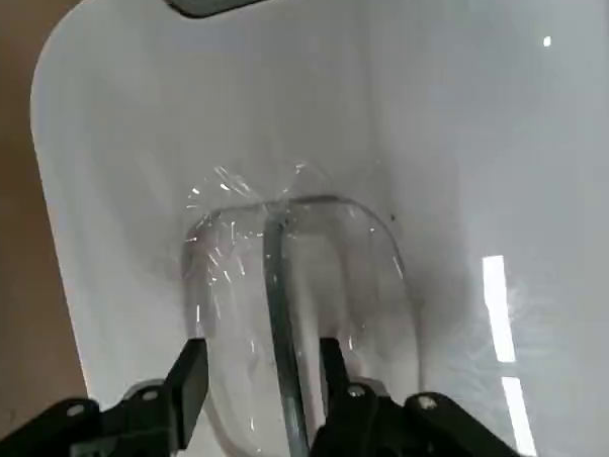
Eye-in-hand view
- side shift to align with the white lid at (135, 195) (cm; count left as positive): 7
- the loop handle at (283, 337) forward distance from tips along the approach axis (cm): 2
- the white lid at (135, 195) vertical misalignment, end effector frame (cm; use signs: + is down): -6
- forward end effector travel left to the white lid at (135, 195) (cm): 5
